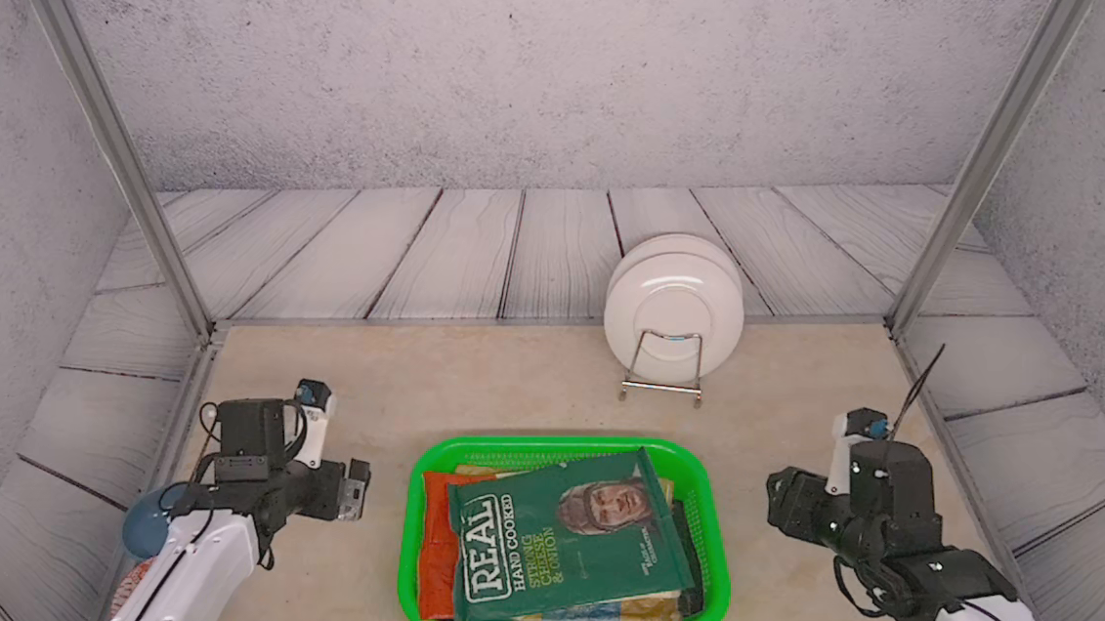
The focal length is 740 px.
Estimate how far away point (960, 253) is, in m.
1.11
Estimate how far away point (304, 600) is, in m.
0.93
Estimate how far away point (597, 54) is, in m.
0.93
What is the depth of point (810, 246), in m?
1.16
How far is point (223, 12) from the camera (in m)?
0.89
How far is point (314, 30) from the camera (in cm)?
91.1
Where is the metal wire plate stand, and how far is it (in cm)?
(696, 391), 110.8 cm
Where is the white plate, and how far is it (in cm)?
(675, 304), 104.7 cm
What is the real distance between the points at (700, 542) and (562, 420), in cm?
29.8
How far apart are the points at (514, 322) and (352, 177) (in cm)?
36.7
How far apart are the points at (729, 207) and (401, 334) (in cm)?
55.7
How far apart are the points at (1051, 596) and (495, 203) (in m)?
0.90
